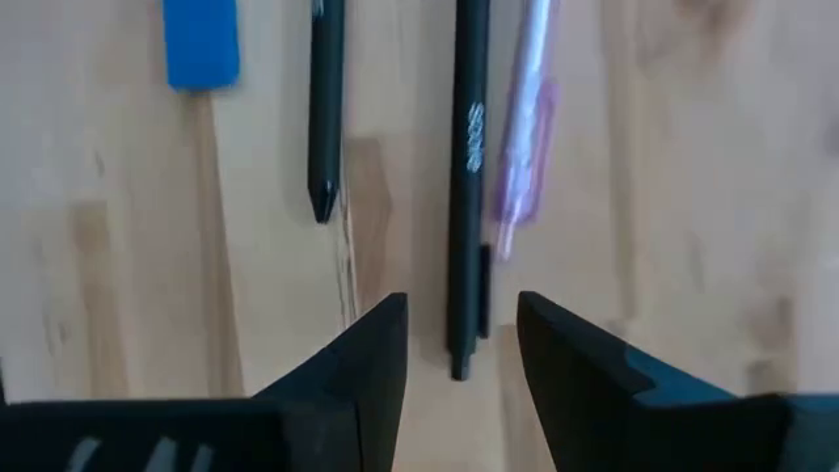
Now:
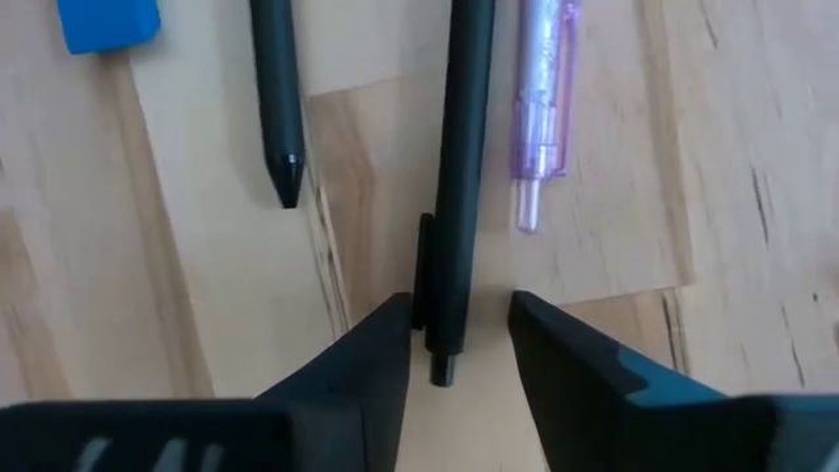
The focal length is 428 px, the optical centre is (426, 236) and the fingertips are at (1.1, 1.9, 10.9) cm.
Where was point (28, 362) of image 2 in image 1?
[95, 340]
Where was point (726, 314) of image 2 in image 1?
[662, 346]
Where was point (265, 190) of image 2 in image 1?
[304, 209]
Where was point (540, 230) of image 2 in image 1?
[511, 262]
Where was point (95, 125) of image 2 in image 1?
[177, 140]
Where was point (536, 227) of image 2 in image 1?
[508, 260]
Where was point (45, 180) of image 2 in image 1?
[132, 179]
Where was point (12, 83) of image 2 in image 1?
[122, 101]
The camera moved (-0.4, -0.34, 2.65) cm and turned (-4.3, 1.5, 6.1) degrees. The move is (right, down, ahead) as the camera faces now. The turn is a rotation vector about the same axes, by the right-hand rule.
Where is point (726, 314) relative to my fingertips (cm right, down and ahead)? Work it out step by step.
In image 1: (662, 346)
Lens distortion: small
With the camera's turn undone = (662, 346) rotated by (4.3, -1.5, -6.1) degrees = (653, 287)
Disparity in x = 653 - 726 = -73 px
Pixels from centre = 653 - 426 = 227 px
Depth = (focal length * move right - pixels from centre * move ahead) / disparity = (428 * (-0.4) - 227 * 2.65) / (-73) = (-171.2 - 601.55) / (-73) = -772.75 / (-73) = 10.6 cm
Right of the camera = (x - centre x) * depth / focal length = (726 - 426) * 10.6 / 428 = 7.4 cm
Down from the camera = (y - centre y) * depth / focal length = (314 - 236) * 10.6 / 428 = 1.9 cm
Offset = (right, down, depth) - fingertips = (7.4, 1.9, 10.6) - (1.1, 1.9, 10.9) = (6.3, 0.0, -0.3) cm
Between the fingers? no
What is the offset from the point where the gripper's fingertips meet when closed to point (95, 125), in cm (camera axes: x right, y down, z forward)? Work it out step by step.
In image 1: (177, 140)
Lens distortion: small
With the camera's turn undone = (177, 140) rotated by (4.3, -1.5, -6.1) degrees = (146, 133)
Disparity in x = 146 - 95 = 51 px
Pixels from centre = 146 - 426 = -280 px
Depth = (focal length * move right - pixels from centre * move ahead) / disparity = (428 * (-0.4) - (-280) * 2.65) / 51 = (-171.2 - (-742)) / 51 = 570.8 / 51 = 11.2 cm
Right of the camera ≈ -8.8 cm
Down from the camera ≈ -3.0 cm
Offset = (right, down, depth) - fingertips = (-8.8, -3.0, 11.2) - (1.1, 1.9, 10.9) = (-9.9, -4.9, 0.3) cm
Between the fingers? no
